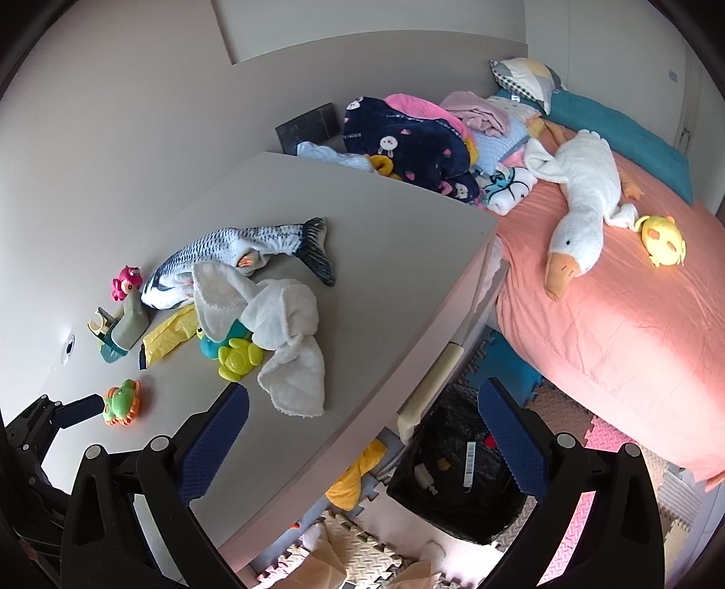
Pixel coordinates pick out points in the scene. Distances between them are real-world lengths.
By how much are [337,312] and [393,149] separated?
40.8 cm

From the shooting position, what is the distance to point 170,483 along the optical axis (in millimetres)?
47

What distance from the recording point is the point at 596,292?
51.0 cm

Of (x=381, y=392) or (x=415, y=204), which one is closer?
(x=381, y=392)

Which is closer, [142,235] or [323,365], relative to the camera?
[323,365]

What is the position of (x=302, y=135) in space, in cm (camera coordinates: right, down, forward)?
(-13.7, -39.3, 55.1)

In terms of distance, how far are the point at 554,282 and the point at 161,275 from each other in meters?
0.713

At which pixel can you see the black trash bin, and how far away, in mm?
(458, 489), 673 mm

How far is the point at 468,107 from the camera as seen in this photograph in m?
0.593

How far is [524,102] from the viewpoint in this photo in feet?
3.462

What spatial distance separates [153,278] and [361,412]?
279mm

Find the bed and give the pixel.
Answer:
(635, 317)

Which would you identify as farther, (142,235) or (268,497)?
(142,235)

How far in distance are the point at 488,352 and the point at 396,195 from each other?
81.2cm

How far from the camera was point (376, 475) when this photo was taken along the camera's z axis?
0.783m

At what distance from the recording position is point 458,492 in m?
0.664

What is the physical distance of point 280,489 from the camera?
0.552 ft

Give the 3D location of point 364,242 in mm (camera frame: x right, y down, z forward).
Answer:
(2, -66, 291)

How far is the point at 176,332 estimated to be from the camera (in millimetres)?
246
